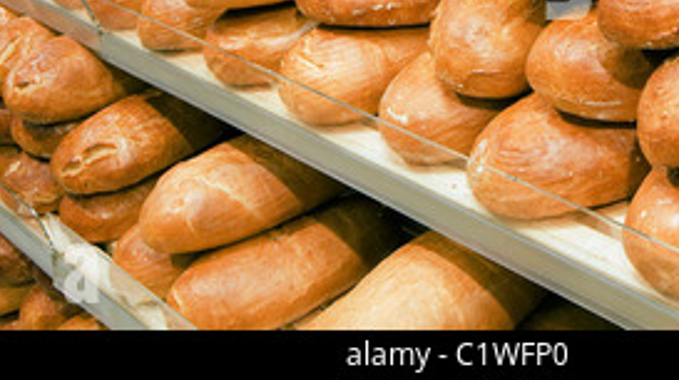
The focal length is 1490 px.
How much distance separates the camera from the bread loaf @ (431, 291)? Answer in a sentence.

The range from the camera to the bread loaf @ (431, 291) is 1.29 meters.

